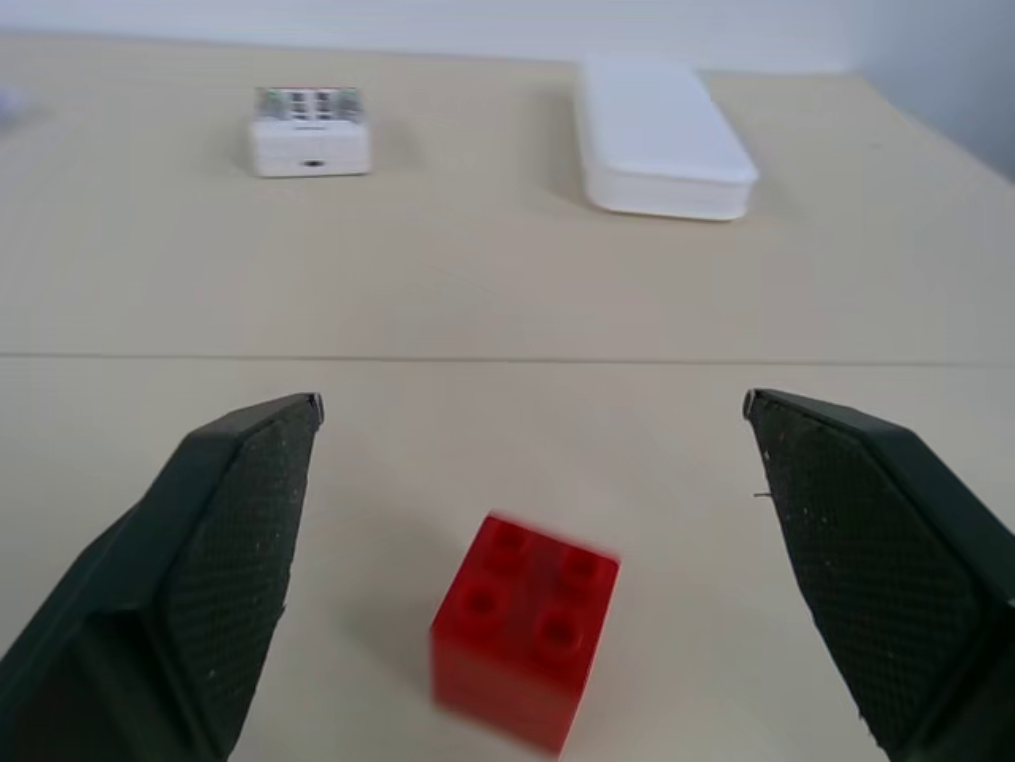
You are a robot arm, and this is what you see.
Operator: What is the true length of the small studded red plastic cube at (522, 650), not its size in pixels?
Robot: The overall length of the small studded red plastic cube at (522, 650) works out to 1.8 inches.
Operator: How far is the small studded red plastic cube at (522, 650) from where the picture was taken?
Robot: In camera coordinates, the small studded red plastic cube at (522, 650) has a depth of 4.9 inches.
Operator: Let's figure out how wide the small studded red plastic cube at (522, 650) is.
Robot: The span of the small studded red plastic cube at (522, 650) from edge to edge is 1.3 inches.
